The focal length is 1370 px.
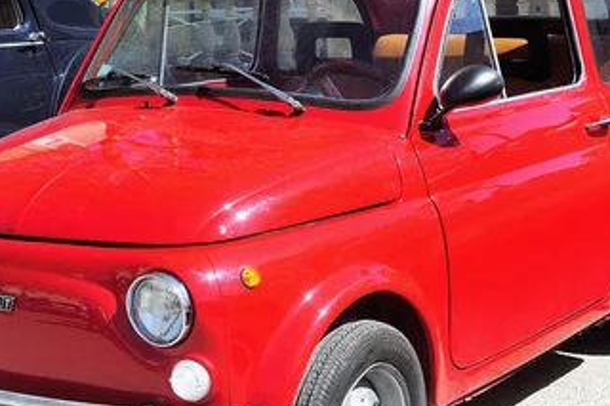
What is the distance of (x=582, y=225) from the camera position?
5186 mm

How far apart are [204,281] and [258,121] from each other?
1012mm

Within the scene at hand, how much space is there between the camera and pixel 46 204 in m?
4.08

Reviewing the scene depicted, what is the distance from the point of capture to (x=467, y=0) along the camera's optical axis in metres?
4.92

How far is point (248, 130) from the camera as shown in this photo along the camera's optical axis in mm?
4502

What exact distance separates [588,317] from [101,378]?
2239 millimetres

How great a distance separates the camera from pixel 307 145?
4.32 metres

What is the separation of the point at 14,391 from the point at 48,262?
0.42 metres

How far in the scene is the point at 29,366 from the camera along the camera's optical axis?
13.1 feet

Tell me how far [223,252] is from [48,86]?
4717mm

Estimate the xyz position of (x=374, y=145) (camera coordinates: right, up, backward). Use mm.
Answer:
(223, 183, -4383)

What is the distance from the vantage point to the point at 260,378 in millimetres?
3778

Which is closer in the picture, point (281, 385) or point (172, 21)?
point (281, 385)

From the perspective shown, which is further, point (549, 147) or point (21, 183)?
point (549, 147)

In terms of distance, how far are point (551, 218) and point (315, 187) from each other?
1.25 m

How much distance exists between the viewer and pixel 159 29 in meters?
5.21

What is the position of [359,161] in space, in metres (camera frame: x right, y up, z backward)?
(0.17, 0.13, -4.28)

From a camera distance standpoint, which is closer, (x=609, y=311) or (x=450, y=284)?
(x=450, y=284)

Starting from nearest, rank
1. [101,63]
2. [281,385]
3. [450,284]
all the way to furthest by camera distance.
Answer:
[281,385] < [450,284] < [101,63]

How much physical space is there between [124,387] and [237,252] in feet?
1.62

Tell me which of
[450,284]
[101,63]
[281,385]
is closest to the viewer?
[281,385]

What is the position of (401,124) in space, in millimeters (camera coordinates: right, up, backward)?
(316, 257, -4500)

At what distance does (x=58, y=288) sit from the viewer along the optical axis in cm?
390
